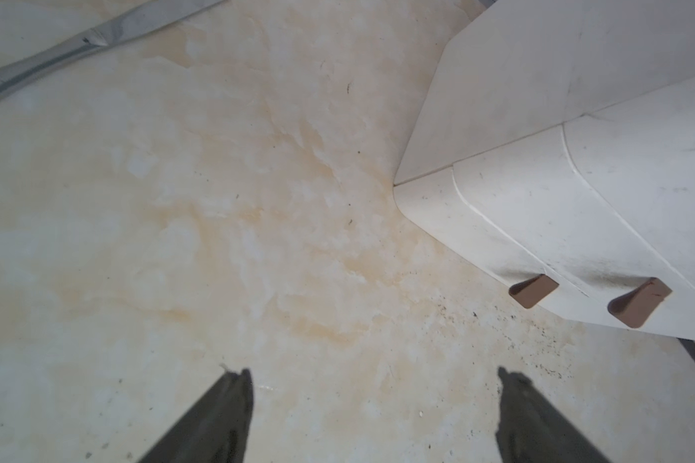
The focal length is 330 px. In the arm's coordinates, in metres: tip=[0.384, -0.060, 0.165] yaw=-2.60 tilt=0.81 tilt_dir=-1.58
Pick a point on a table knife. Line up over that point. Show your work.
Table knife: pixel (58, 57)
Where the gripper would land: (252, 313)
Offset right in the image ≈ -0.119 m
Offset up in the image ≈ 0.142 m
Image right, in the arm's axes = (cos(yaw), sin(yaw)) = (cos(-2.60), sin(-2.60)) = (-0.857, -0.516)
Image up, in the arm's axes = (-sin(yaw), cos(yaw)) = (0.516, -0.857)
Move = offset right × image right + offset up × image up = -0.119 × (-0.857, -0.516) + 0.142 × (0.516, -0.857) = (0.175, -0.060) m
Target = tip + move = (0.384, -0.060) + (0.175, -0.060) = (0.559, -0.120) m
Distance to move = √(0.175² + (-0.060)²) = 0.185 m
Lined up already (within 0.02 m)? 0.185 ≥ 0.02, so no
